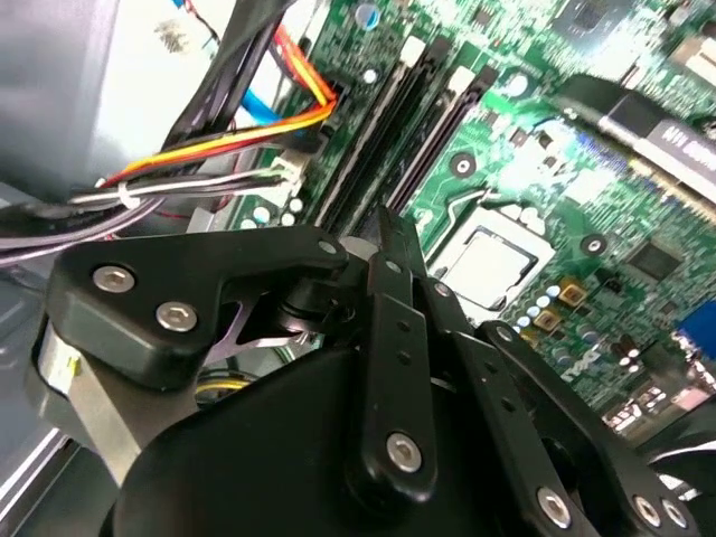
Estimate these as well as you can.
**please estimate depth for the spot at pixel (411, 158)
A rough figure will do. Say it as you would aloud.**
eight inches

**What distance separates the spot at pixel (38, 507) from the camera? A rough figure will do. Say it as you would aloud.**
eight inches

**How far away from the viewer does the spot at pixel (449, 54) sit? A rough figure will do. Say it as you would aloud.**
seven inches

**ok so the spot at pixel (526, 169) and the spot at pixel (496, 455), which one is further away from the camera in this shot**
the spot at pixel (526, 169)

